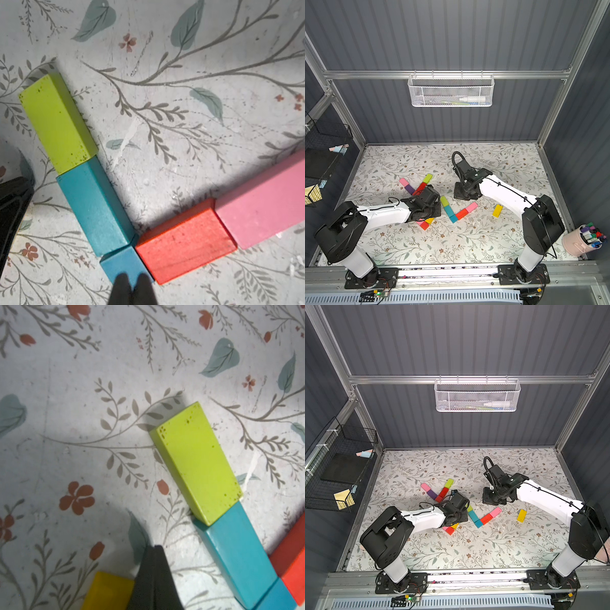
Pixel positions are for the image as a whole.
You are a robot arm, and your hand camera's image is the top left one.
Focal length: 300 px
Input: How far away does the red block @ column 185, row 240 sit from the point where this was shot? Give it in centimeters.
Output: Roughly 18.6 centimeters.
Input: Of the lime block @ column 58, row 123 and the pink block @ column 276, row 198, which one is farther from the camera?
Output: I think the lime block.
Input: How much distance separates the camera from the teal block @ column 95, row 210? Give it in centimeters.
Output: Roughly 20.1 centimeters from the viewpoint.
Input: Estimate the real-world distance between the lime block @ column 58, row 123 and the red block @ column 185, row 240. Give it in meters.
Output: 0.109 meters
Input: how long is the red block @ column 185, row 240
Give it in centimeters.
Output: I'd guess 5.9 centimeters.
